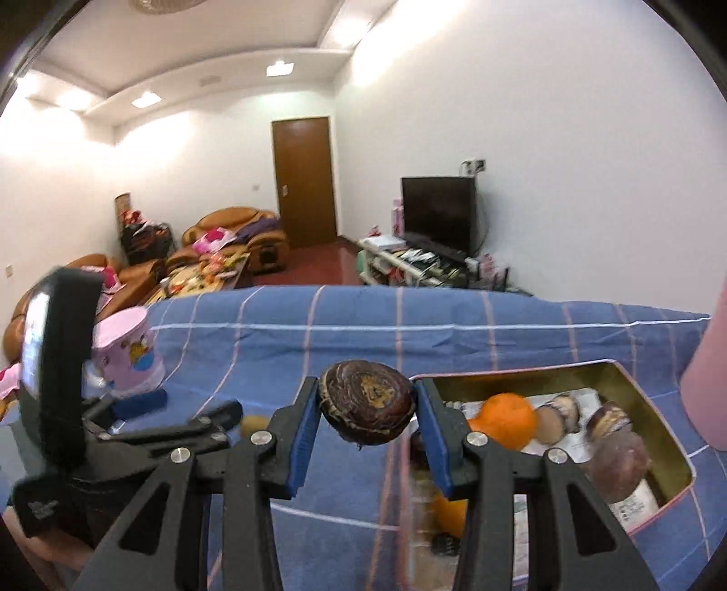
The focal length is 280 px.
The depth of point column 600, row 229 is 78.7 cm.
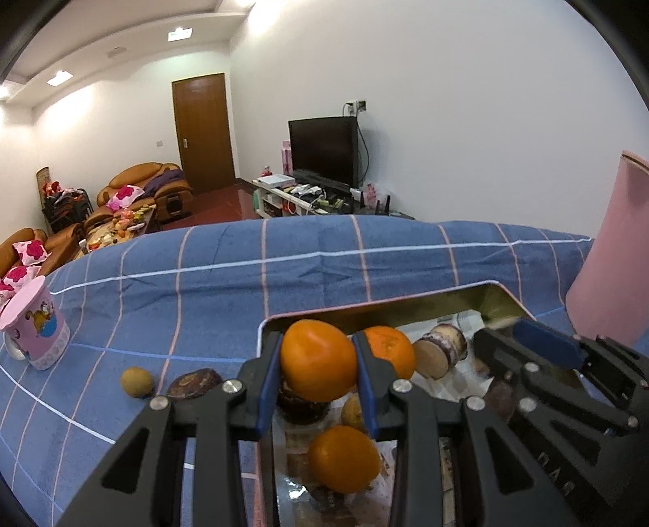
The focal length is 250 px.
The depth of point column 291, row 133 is 177.6 cm.
